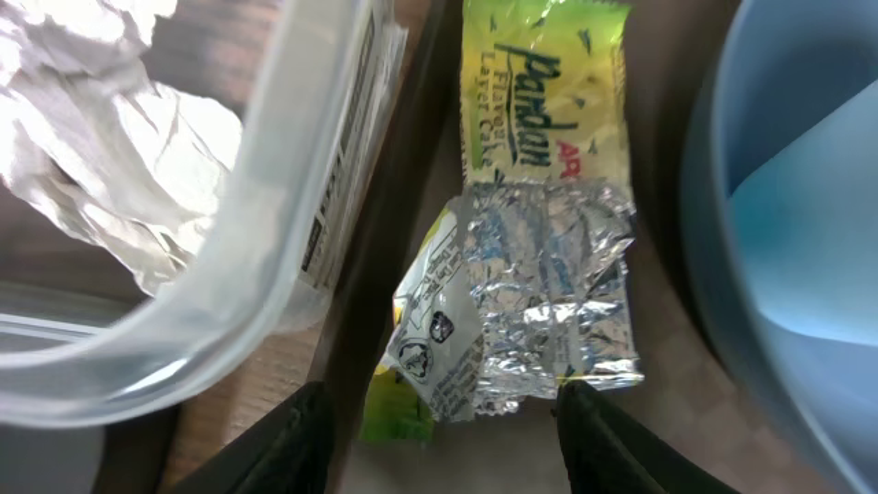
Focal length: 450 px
Query: To center the gripper on the silvery packet @ <550, 297>, go left or right? Answer NOT_FOUND if you can't see it.
Result: right
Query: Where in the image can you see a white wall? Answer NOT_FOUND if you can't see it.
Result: NOT_FOUND
Query: Say how the jaws should travel, in their own frame, to arrive at the yellow-green wrapper @ <541, 89>. Answer NOT_FOUND if you can't see it.
Result: right by 1.3 inches, up by 2.1 inches, forward by 3.3 inches
